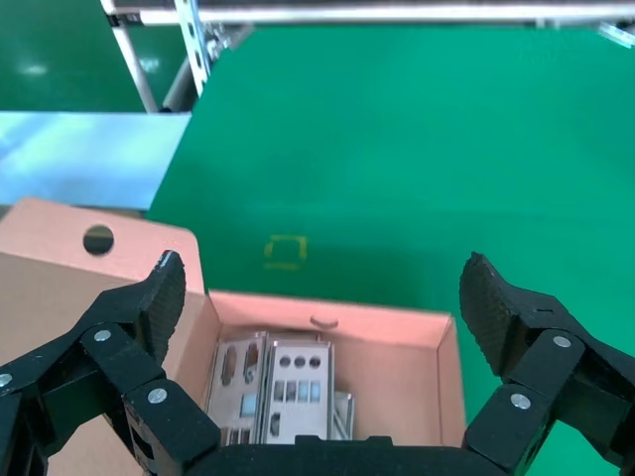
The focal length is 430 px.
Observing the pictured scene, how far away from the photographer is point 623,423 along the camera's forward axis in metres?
0.099

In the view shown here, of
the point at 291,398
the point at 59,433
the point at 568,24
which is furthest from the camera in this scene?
the point at 568,24

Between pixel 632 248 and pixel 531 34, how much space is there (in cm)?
37.6

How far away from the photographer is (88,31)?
2222mm

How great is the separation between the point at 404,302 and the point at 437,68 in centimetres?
35.6

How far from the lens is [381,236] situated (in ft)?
1.306

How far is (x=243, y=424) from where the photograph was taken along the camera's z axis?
0.270 metres

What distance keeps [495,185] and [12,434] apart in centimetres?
43.7

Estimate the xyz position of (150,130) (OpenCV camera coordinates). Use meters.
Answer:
(-0.289, -0.186, 0.736)

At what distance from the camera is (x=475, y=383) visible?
31.2 centimetres

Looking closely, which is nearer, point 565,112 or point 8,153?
point 565,112

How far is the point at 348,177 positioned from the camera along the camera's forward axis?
17.61 inches

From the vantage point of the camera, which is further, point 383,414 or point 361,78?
point 361,78

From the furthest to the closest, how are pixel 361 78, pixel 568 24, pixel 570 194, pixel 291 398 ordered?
pixel 568 24 → pixel 361 78 → pixel 570 194 → pixel 291 398

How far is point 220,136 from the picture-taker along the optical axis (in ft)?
1.624

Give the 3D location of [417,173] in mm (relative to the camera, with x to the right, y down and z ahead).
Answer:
(102, -67, 449)

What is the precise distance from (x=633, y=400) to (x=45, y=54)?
272.0 centimetres

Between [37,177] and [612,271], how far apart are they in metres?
0.768

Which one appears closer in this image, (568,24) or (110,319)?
(110,319)

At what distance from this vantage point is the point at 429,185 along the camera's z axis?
436mm

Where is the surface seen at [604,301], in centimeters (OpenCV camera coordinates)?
(22.9, 5.1, 35.0)

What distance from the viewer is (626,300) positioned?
0.351 m
